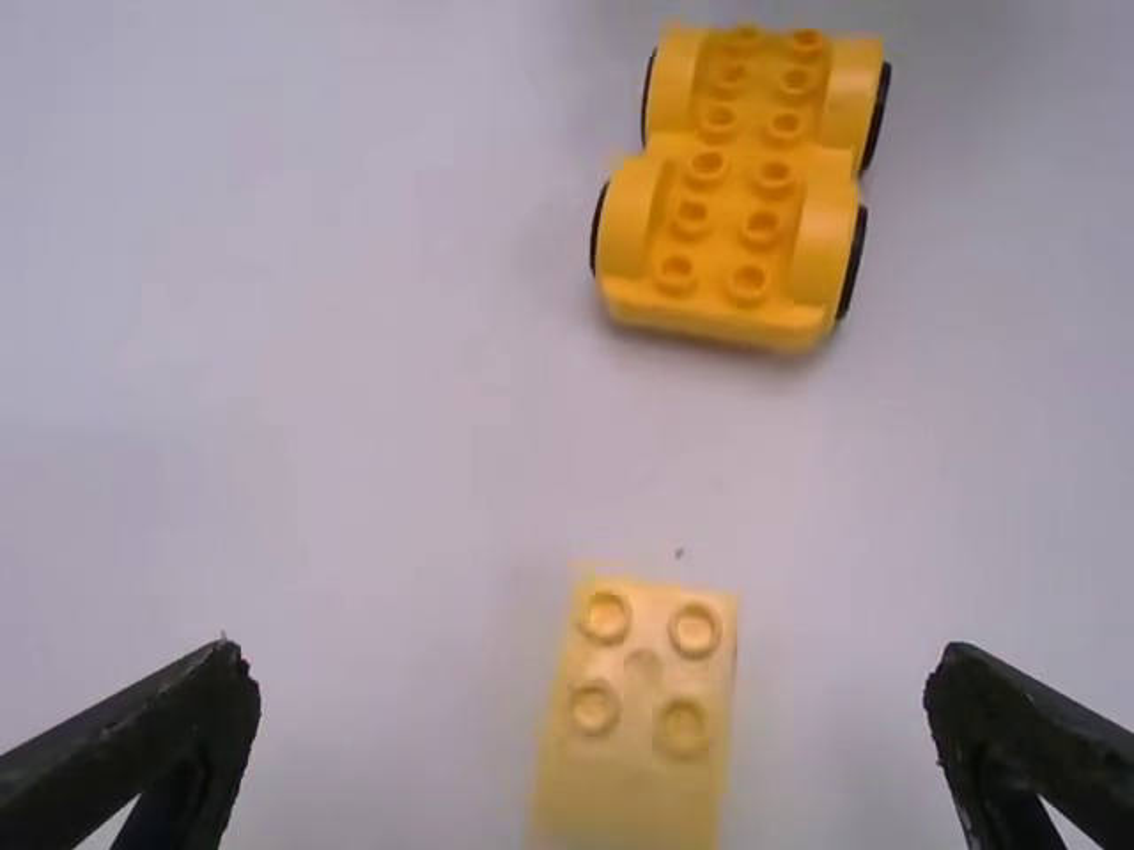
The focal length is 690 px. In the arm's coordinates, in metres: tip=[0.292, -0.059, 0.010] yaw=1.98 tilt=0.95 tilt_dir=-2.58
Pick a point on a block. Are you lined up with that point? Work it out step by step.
Block: pixel (640, 707)
Spot straight below the gripper: (620, 704)
Error right in the image ≈ 0.003 m
Error up in the image ≈ 0.000 m
Image right, in the arm's axes = (cos(yaw), sin(yaw)) = (cos(1.98), sin(1.98)) = (-0.398, 0.917)
Image up, in the arm's axes = (-sin(yaw), cos(yaw)) = (-0.917, -0.398)
Move = error right * image right + error up * image up = 0.003 * (-0.398, 0.917) + 0.000 * (-0.917, -0.398) = (-0.001, 0.003) m
New position = tip + move = (0.292, -0.059) + (-0.001, 0.003) = (0.291, -0.056) m
Length of the move = sqrt((-0.001)^2 + 0.003^2) = 0.003 m
Lined up (within 0.02 m)? 0.003 < 0.02, so yes
